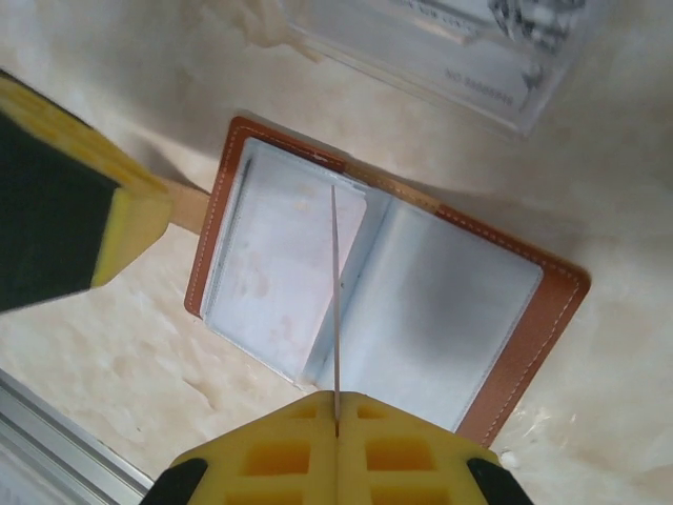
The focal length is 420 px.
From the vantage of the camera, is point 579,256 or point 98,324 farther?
point 98,324

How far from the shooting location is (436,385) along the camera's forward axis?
164 millimetres

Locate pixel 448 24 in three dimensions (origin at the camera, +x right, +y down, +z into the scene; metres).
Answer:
(0.041, -0.085, 0.150)

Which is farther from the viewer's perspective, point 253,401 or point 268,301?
point 253,401

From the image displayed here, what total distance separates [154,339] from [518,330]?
0.19m

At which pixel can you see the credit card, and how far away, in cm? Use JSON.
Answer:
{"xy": [335, 305], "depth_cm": 17.5}

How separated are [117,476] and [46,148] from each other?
24.3cm

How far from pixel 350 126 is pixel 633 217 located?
0.11 meters

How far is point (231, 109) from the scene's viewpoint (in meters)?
0.19

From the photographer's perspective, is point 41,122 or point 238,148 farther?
point 238,148

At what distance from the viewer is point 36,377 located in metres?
0.28

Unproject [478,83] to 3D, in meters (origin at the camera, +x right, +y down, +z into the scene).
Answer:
(0.053, -0.064, 0.152)

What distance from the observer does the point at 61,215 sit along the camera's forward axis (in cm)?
11.3

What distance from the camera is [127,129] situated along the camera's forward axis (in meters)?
0.21

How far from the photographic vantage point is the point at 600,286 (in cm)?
15.1

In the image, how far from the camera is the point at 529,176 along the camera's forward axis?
15.2 centimetres

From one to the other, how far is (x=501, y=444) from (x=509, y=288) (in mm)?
76

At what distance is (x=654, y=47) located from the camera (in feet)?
0.43
